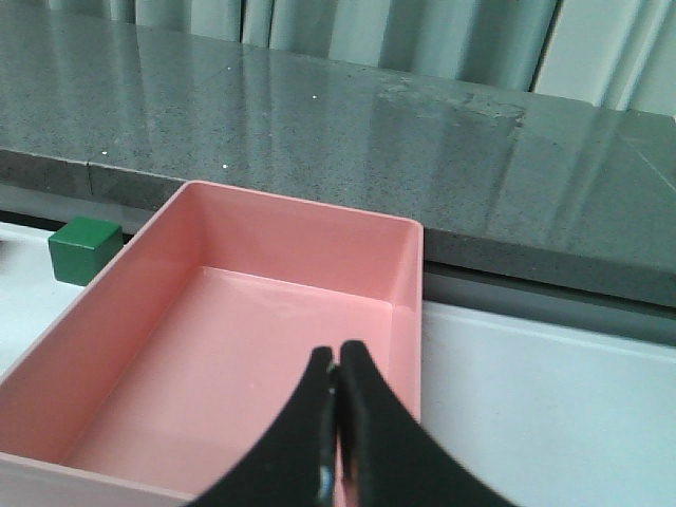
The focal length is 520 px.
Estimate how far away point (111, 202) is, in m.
0.560
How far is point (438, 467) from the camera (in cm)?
6.8
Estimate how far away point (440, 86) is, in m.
1.014
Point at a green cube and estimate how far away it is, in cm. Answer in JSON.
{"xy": [86, 243], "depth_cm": 50.2}
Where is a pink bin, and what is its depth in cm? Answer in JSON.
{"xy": [153, 385], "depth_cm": 42.2}
